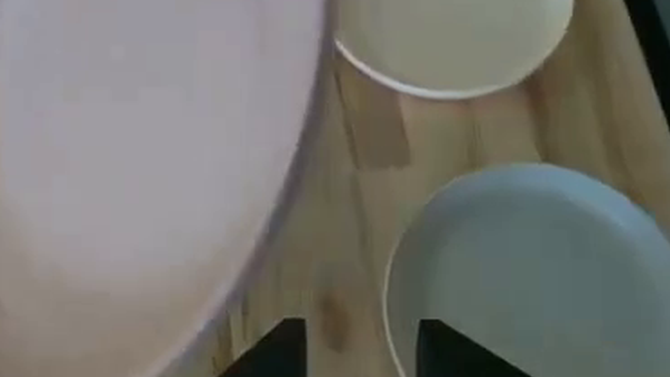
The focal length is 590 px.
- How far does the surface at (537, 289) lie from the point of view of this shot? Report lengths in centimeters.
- 37.3 centimeters.
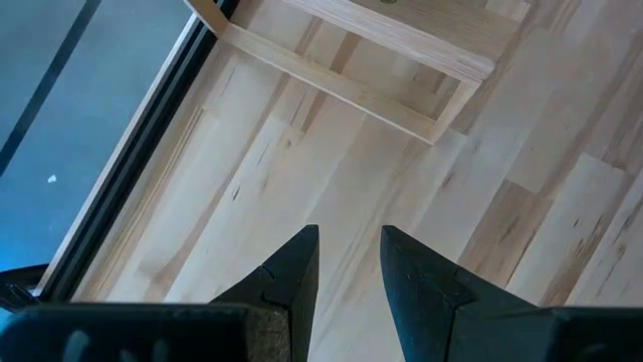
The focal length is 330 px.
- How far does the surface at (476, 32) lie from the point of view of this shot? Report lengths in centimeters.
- 13.7 centimeters.
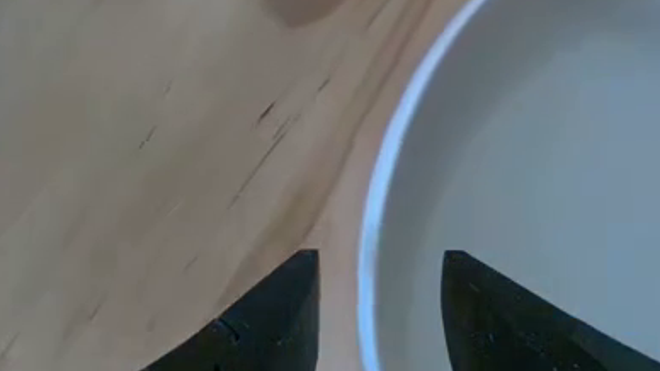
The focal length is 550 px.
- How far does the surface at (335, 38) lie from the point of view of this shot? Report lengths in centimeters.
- 13.7 centimeters.
